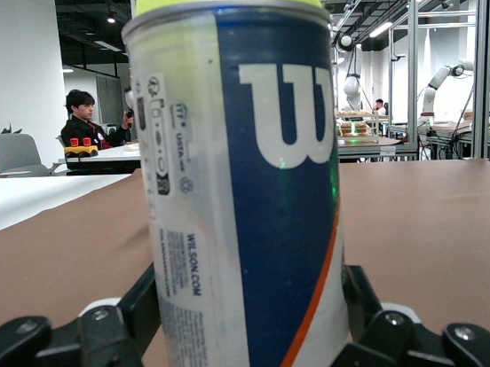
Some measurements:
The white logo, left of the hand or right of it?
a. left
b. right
b.
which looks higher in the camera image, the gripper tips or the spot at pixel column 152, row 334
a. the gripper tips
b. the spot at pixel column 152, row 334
a.
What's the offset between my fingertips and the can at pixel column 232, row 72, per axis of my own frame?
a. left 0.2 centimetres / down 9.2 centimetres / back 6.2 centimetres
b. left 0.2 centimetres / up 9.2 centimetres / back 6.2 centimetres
b.
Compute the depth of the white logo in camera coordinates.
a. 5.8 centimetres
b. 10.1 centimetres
b.
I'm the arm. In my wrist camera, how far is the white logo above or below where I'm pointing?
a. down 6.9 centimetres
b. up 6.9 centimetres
b.
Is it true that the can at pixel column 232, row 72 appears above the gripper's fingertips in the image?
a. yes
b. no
a.
